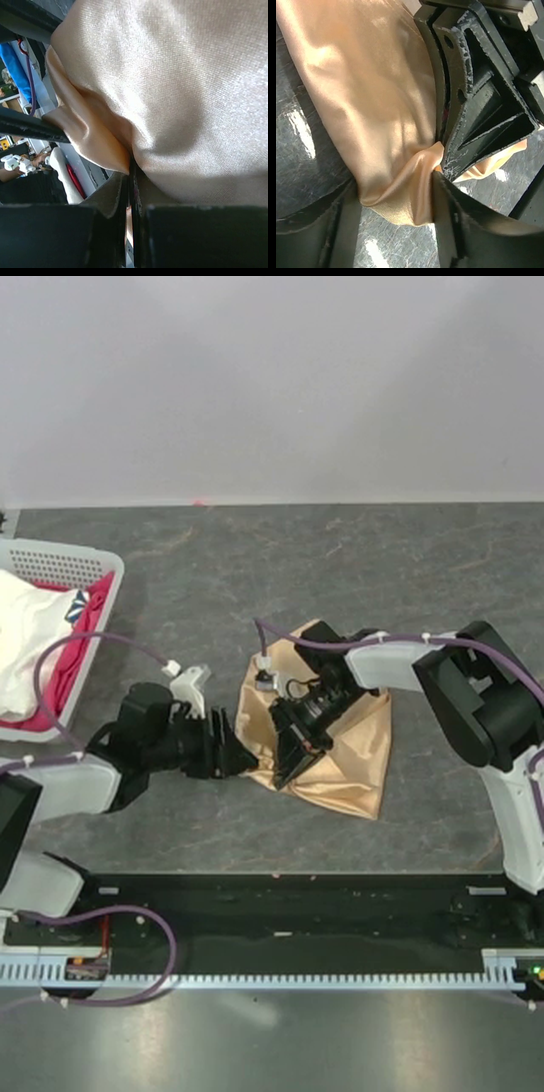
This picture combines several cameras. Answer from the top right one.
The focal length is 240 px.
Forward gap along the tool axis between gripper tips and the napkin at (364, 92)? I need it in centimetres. 3.7cm
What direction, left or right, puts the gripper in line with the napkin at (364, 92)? left
